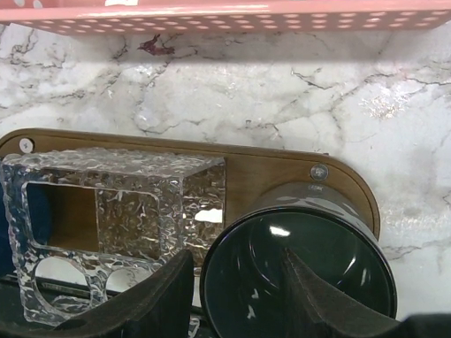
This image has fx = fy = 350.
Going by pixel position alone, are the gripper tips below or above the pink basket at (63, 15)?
Below.
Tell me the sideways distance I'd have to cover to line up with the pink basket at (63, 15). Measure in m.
Left 0.090 m.
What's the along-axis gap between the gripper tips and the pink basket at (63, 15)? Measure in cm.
Approx. 11.0 cm.
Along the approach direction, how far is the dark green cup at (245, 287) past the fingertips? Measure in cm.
Approx. 2.1 cm.
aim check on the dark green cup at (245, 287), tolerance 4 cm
Nope.
